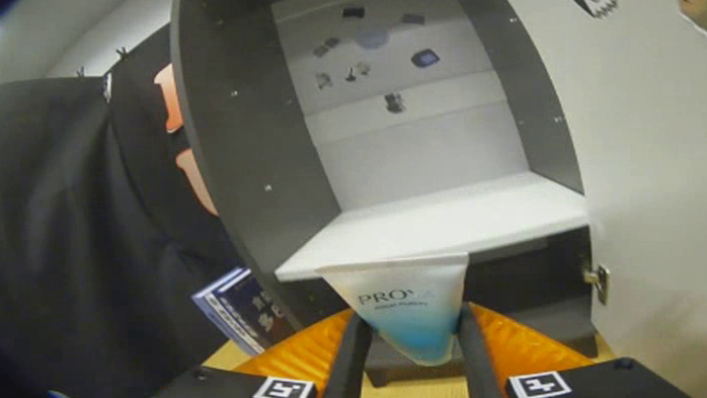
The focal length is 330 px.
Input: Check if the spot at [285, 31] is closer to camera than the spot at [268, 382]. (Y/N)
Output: N
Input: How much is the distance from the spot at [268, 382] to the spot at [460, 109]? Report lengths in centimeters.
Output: 57.2 centimeters
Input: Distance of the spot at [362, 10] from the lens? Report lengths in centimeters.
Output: 53.7 centimeters
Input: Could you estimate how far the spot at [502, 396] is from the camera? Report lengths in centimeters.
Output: 7.1 centimeters
